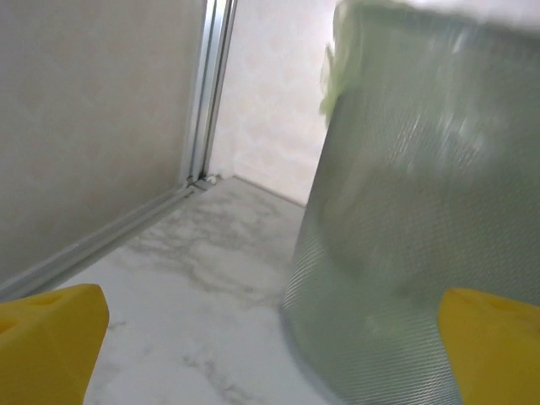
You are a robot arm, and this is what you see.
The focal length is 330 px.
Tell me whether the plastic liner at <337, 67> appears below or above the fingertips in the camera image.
above
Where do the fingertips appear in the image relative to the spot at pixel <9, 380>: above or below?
above
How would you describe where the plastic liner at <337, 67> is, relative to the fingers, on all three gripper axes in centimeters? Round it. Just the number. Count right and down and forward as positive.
+4, -4, +18
